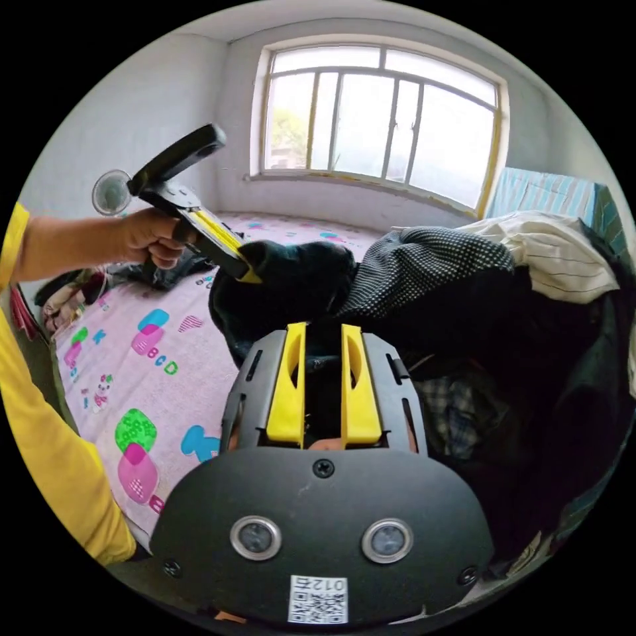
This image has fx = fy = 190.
**Determine whether the spot at x=401, y=419 is positioned at a distance of less than 3 cm from the camera.**
no

**Which of these is closer to the viewer: the spot at x=296, y=476 or the spot at x=281, y=398?**
the spot at x=296, y=476

**i need the depth for the spot at x=478, y=379**
24.9 cm

**Report the depth value at the spot at x=159, y=273.**
61.9 cm

